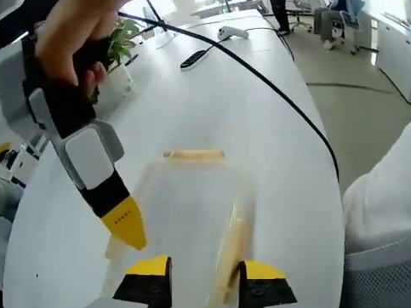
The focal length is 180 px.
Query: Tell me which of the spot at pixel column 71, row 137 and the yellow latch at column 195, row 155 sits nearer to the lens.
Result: The spot at pixel column 71, row 137.
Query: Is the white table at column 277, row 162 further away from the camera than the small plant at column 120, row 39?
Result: No.
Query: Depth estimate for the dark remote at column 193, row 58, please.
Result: Approximately 52.5 centimetres.
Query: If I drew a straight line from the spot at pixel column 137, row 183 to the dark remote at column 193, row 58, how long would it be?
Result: Approximately 44.0 centimetres.
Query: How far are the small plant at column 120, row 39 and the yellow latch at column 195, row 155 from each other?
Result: Approximately 48.1 centimetres.
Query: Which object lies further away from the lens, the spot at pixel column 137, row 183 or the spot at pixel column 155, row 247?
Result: The spot at pixel column 137, row 183.
